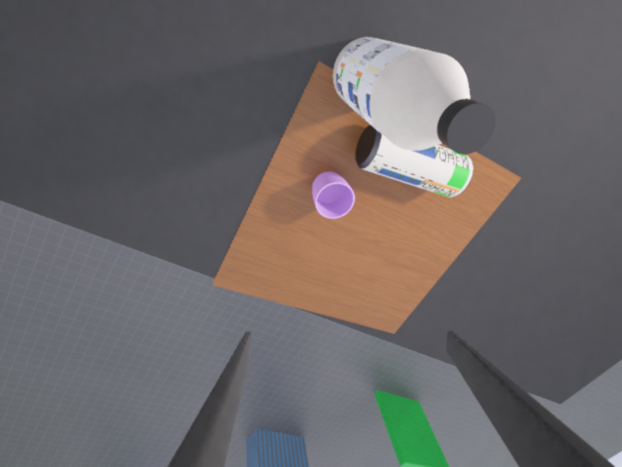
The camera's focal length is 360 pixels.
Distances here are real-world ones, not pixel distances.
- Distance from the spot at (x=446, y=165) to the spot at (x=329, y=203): 0.143 m
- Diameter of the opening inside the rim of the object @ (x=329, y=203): 0.044 m
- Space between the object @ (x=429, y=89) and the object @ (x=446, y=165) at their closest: 0.012 m
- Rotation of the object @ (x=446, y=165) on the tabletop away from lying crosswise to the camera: 21°
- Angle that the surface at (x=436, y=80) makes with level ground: 63°
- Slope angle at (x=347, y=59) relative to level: 90°
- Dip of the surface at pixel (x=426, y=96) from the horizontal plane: 63°
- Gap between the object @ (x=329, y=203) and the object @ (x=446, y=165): 0.022 m
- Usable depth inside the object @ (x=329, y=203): 0.033 m
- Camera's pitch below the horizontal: 56°
